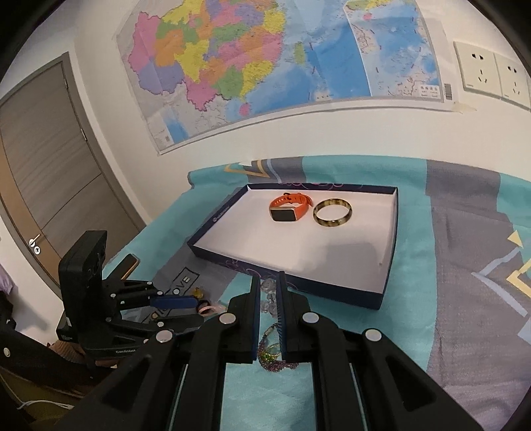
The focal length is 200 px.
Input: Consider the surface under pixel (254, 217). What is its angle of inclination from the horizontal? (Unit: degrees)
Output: 0°.
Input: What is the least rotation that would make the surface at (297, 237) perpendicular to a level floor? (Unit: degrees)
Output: 90°.
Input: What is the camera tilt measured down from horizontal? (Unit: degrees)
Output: 33°.
